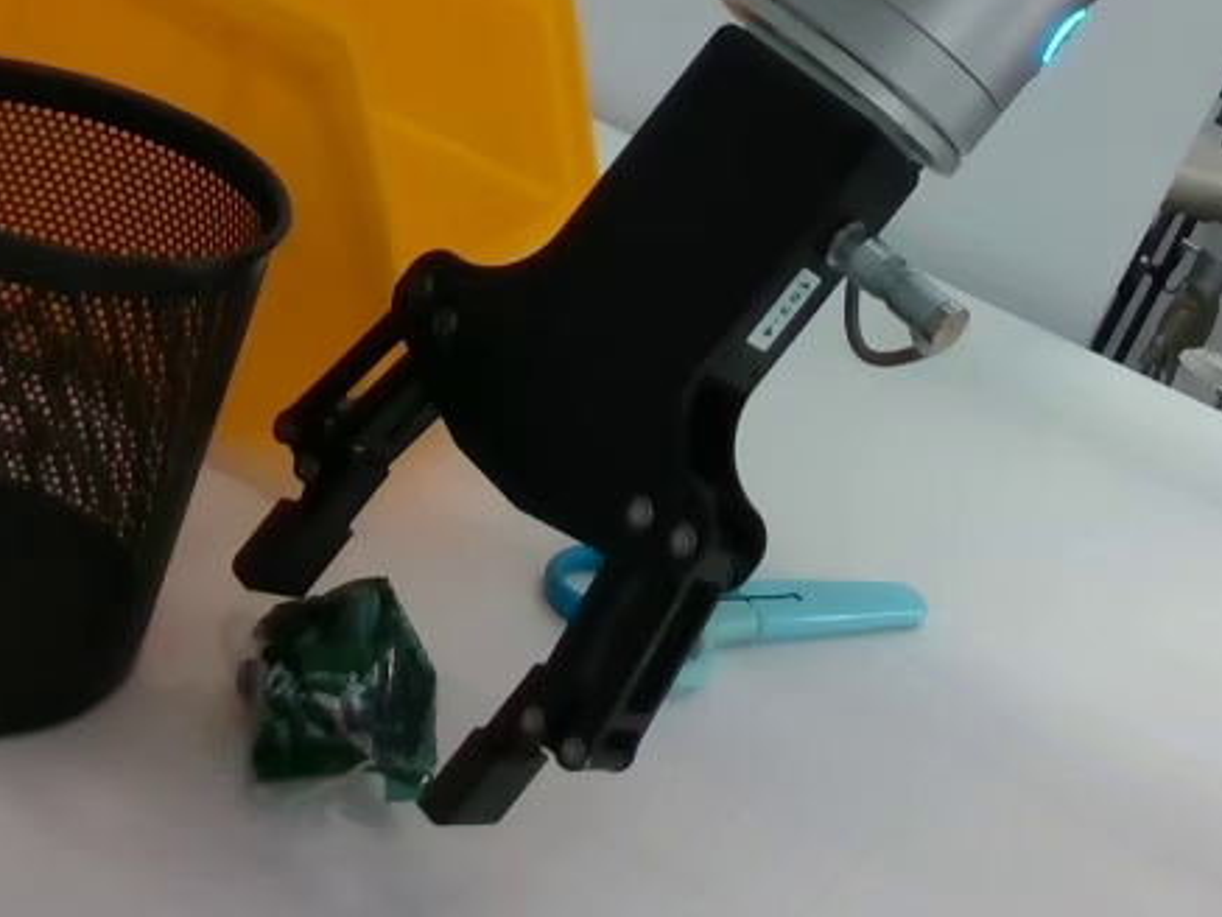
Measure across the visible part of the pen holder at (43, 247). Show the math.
True span ~ 12.7 cm
Edge pixels: (50, 71), (50, 722)
Span in pixels = 722 - 71 = 651 px
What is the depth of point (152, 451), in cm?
31.2
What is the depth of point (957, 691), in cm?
46.6
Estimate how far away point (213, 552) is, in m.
0.398
